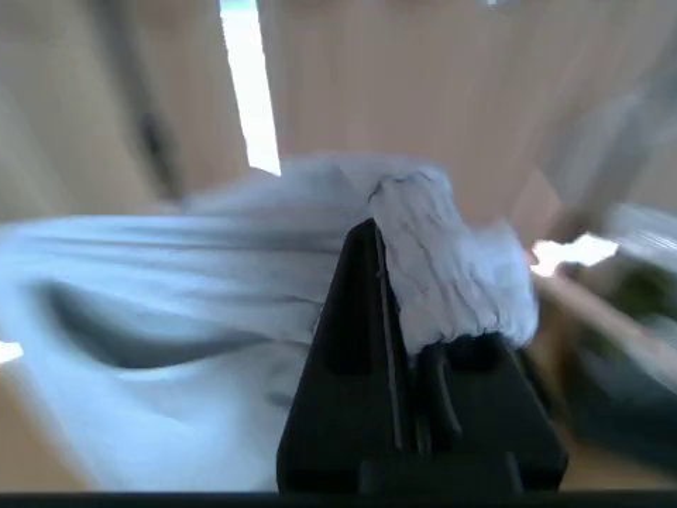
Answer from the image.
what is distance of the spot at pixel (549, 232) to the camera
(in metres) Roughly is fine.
~1.27 m
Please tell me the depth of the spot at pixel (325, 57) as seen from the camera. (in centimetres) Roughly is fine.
~76 cm
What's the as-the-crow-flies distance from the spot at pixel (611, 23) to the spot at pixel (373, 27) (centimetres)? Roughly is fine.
~45 cm
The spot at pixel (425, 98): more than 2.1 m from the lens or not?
no
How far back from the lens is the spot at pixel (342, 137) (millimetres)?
~892 mm
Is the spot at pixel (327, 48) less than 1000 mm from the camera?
yes
